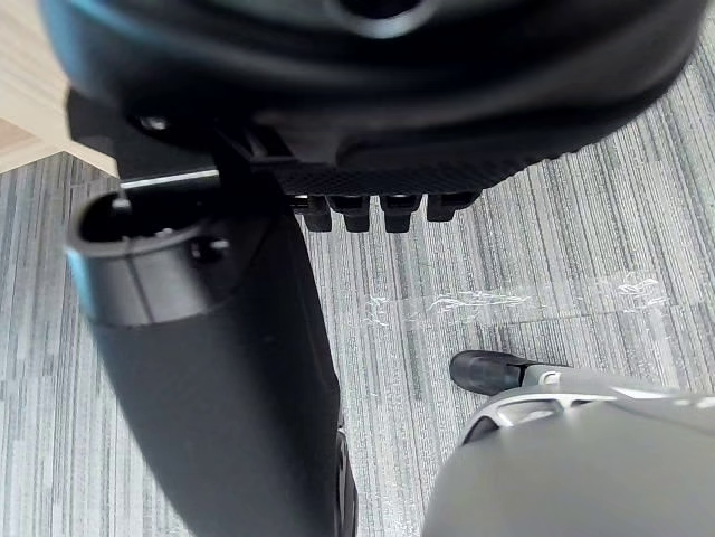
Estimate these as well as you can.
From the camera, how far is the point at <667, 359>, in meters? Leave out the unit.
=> 0.51
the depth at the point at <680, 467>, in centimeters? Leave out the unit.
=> 12
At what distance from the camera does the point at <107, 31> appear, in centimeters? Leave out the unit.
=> 4
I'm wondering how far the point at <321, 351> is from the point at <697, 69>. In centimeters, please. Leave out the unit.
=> 88
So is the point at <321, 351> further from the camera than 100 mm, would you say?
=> no
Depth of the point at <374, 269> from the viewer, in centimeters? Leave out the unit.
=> 65
